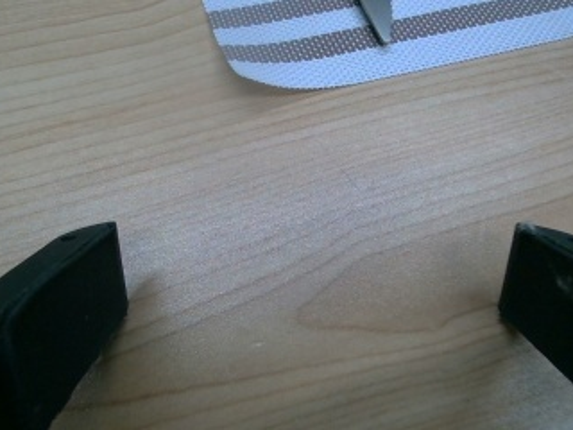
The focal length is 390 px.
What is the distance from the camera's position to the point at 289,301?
9.8cm

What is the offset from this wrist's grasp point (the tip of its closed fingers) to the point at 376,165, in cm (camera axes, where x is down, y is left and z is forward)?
(-2.2, -2.1, 0.3)

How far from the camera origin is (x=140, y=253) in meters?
0.103

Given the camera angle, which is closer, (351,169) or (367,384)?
(367,384)

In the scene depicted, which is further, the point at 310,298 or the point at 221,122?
the point at 221,122

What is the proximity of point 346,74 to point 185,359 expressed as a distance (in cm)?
10.1

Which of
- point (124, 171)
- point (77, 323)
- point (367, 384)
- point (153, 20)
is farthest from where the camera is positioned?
point (153, 20)

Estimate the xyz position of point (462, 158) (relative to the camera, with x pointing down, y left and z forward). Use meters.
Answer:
(-0.017, -0.054, 0.120)

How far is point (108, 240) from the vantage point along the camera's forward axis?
3.03 inches

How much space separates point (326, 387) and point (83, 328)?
0.054 metres

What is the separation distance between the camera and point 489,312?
0.099 meters

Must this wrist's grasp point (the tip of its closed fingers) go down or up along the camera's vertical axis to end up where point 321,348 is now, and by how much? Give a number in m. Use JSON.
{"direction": "down", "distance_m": 0.025}

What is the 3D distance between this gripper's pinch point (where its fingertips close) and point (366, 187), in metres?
0.023

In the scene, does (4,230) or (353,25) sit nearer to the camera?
(4,230)

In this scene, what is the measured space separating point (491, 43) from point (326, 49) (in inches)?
2.36

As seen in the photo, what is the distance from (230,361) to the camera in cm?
9.2

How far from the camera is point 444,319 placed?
0.098 meters

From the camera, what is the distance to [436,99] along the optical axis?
129 mm

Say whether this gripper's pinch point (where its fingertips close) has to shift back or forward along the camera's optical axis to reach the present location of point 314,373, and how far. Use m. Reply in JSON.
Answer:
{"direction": "back", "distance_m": 0.022}

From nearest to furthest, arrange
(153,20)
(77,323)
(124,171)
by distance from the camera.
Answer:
(77,323) → (124,171) → (153,20)

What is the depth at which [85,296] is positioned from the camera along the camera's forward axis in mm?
70

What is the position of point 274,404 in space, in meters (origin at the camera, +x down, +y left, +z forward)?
(0.043, 0.003, 0.088)

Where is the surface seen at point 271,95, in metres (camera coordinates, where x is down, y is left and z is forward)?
(-0.039, 0.005, 0.128)

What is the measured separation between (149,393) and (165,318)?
0.056ft

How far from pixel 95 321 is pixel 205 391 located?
3.1 centimetres

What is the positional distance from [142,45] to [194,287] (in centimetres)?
9.1

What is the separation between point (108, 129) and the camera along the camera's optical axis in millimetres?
120
